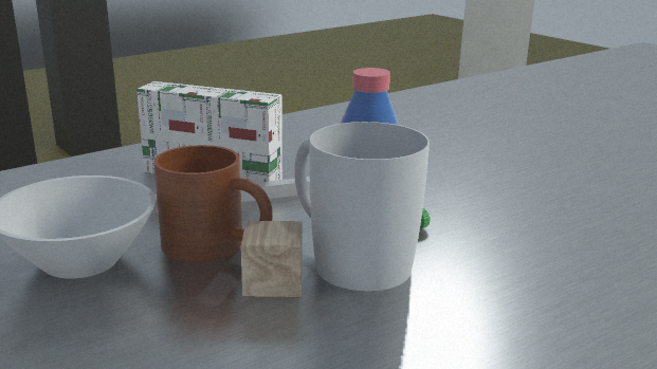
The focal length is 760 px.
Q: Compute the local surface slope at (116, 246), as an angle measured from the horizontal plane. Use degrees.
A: 54
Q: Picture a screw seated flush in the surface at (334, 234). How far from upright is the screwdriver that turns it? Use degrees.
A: 86
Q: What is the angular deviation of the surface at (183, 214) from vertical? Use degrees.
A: 0
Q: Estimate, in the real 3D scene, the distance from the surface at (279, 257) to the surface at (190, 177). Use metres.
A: 0.099
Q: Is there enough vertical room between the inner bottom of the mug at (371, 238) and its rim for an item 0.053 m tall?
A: Yes.
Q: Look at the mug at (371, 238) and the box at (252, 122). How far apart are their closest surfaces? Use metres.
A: 0.097
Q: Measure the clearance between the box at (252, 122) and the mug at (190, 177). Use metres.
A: 0.093
